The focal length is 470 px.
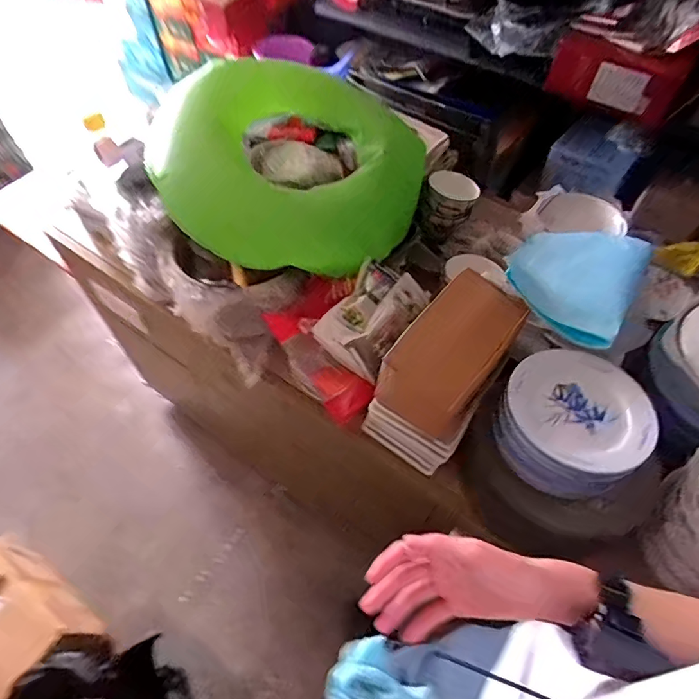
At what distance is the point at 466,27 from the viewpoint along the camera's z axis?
240.9 cm

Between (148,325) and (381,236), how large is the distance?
0.65m

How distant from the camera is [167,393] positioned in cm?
170.6

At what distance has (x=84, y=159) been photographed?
5.675 feet

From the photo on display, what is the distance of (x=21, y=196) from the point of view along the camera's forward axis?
1717 mm

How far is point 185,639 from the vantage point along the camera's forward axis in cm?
139.5

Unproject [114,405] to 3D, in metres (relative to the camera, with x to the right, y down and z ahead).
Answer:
(-0.958, 0.229, 1.926)

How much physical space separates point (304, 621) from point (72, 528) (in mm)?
842

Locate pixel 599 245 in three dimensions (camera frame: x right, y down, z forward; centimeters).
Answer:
(47.2, -19.6, 89.6)

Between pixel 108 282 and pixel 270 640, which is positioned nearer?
pixel 108 282

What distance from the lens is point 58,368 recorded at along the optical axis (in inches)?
76.69

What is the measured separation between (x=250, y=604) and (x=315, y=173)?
128.8cm

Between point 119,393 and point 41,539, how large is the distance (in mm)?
588

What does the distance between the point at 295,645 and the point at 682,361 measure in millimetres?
1311

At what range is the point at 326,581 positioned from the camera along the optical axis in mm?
1505

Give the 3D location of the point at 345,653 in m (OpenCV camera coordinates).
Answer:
(-0.004, 0.278, 0.432)

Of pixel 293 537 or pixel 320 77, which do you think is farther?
pixel 293 537

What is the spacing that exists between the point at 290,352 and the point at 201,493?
1.05 metres

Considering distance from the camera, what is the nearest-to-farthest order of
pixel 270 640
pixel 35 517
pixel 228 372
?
1. pixel 228 372
2. pixel 270 640
3. pixel 35 517

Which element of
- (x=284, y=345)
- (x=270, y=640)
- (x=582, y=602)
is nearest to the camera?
(x=582, y=602)

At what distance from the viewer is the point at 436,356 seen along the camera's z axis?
2.473 ft

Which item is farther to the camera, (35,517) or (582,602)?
(35,517)

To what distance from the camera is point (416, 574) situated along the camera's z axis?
458 millimetres
